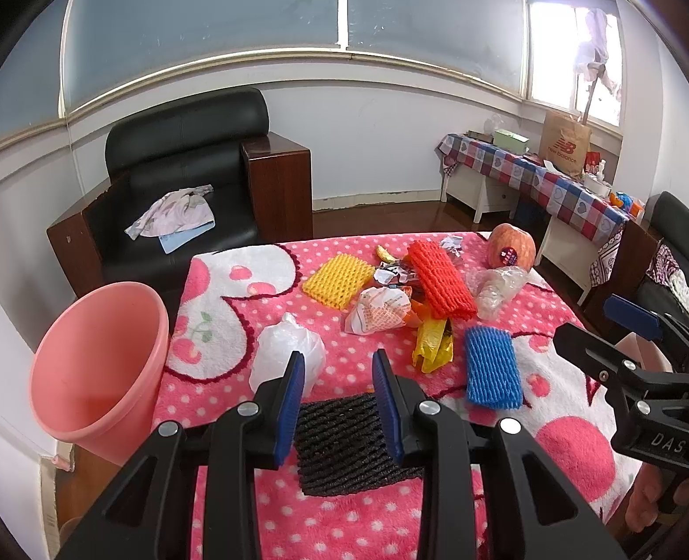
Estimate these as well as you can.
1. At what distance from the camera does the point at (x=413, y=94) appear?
I'd say 1.366 m.
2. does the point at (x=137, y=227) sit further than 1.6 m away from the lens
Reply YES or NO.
NO.
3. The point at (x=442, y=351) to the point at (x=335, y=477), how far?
0.145 m
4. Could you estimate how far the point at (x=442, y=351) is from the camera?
It's 0.230 m away.
